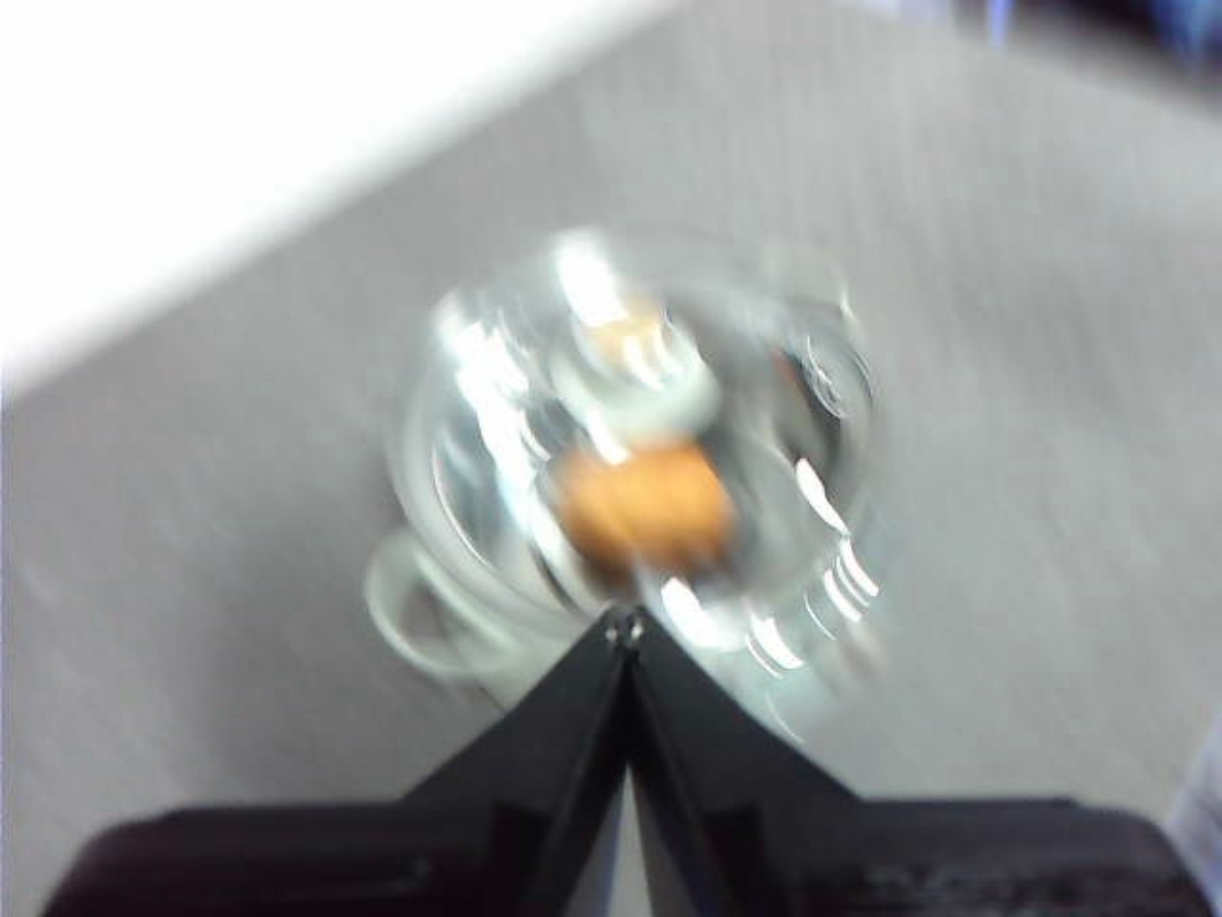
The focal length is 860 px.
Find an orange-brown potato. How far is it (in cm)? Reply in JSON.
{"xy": [640, 503], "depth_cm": 44.2}
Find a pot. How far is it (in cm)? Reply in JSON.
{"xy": [629, 459], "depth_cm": 43.4}
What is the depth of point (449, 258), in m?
0.71
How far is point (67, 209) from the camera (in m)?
0.64
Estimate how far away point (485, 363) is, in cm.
44.6
